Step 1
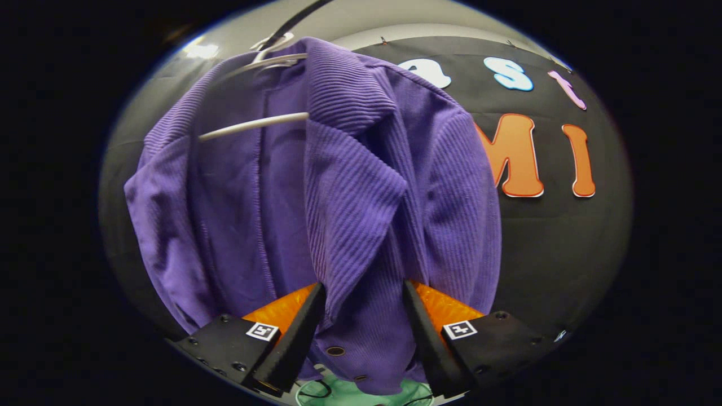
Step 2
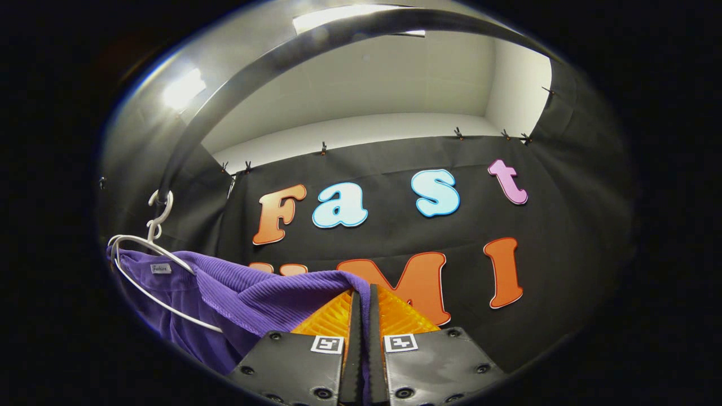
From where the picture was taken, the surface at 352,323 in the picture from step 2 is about 80 millimetres away.
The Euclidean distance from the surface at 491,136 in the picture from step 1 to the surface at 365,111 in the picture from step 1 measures 580 millimetres.
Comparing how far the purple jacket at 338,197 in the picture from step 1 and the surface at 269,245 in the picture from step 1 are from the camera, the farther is the surface at 269,245 in the picture from step 1.
